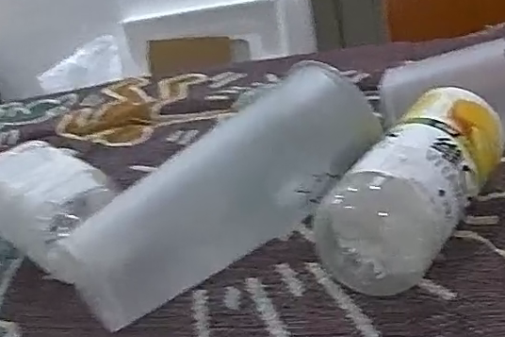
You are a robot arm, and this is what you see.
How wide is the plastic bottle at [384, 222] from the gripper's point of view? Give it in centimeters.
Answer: 5.9 cm.
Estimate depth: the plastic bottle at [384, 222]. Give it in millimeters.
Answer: 328 mm.
